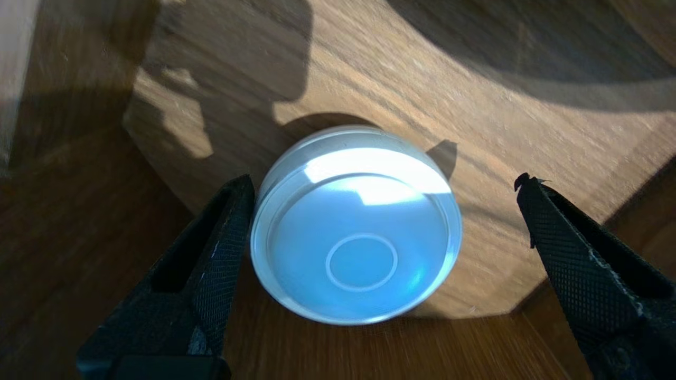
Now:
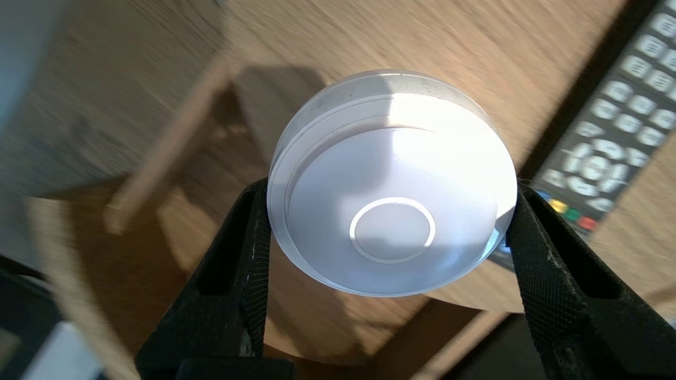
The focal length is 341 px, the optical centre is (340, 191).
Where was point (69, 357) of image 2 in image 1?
out of view
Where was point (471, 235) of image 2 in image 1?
moved
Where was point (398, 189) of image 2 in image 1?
moved
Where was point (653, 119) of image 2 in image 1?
out of view
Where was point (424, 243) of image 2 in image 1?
moved
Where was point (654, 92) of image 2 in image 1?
out of view
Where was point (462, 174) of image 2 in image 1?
moved
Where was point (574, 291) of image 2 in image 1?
on the gripper
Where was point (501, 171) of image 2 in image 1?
moved
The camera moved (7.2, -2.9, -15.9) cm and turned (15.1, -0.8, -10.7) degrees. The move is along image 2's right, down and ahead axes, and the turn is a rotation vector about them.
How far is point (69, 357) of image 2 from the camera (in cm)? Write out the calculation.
In image 1: out of view, so can't triangulate
Estimated depth ≈ 31.8 cm
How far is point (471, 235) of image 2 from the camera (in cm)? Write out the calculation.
In image 1: it moved, so can't triangulate
Estimated depth ≈ 9.6 cm
